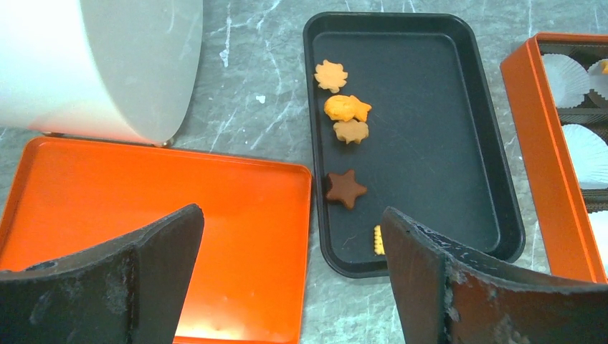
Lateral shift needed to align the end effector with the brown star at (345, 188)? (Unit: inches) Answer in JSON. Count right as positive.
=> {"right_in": 2.1}
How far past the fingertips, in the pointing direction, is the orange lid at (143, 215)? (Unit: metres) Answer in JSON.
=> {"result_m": 0.099}
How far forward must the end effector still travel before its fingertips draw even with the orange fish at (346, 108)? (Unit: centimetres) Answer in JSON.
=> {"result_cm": 22.5}
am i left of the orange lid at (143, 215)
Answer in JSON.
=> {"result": false}
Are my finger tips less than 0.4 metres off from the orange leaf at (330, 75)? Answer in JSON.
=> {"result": true}
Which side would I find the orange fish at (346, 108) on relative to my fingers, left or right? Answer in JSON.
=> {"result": "right"}
